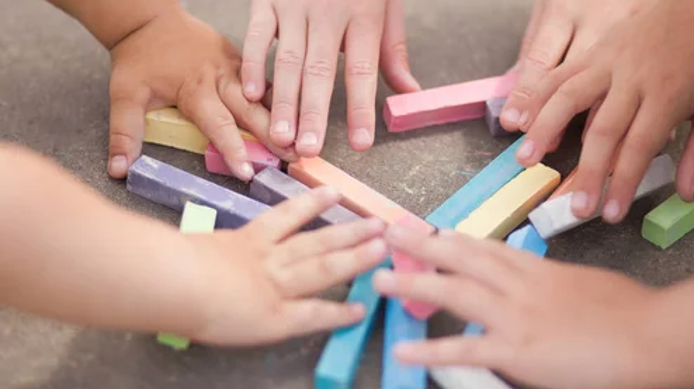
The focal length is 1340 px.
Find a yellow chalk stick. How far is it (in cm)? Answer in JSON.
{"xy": [177, 131], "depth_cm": 68.4}
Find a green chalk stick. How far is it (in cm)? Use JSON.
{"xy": [190, 226], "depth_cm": 62.4}
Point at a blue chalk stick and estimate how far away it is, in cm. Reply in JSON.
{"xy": [190, 190], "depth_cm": 64.2}
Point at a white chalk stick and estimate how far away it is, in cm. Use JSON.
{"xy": [568, 221], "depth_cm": 63.2}
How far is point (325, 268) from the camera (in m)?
0.59
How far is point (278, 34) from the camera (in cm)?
72.4
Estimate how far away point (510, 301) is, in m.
0.57
